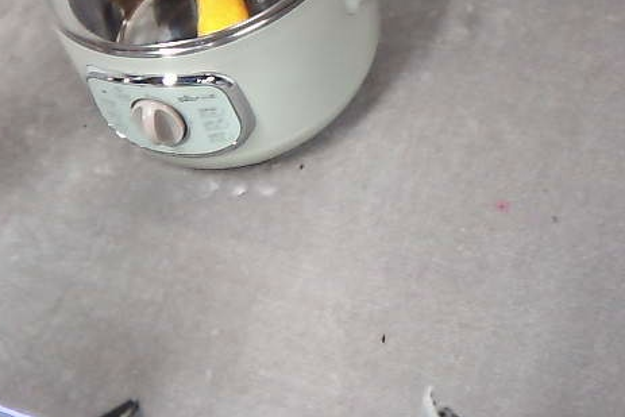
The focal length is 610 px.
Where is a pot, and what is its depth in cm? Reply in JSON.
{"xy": [213, 69], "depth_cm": 38.9}
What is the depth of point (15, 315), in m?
0.480
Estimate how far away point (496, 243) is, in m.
0.427
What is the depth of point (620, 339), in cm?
38.2
